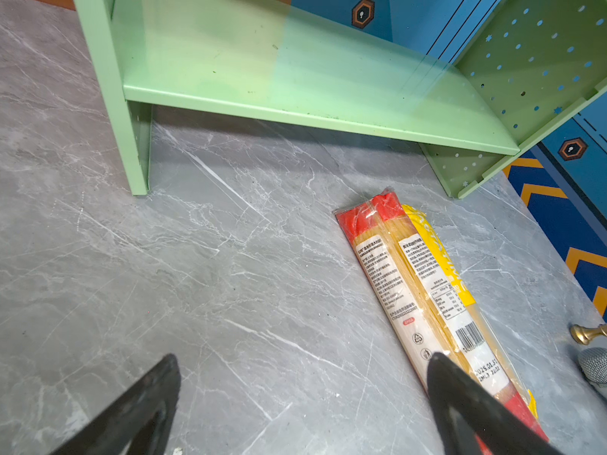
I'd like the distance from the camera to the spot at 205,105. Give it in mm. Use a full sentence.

The estimated depth of the spot at 205,105 from the camera is 191 mm.

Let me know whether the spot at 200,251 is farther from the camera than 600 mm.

No.

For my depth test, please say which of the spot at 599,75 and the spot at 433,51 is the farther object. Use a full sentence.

Out of the spot at 599,75 and the spot at 433,51, the one further from the camera is the spot at 433,51.

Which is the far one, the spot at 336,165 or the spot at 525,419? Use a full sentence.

Depth comparison of the spot at 336,165 and the spot at 525,419: the farther is the spot at 336,165.

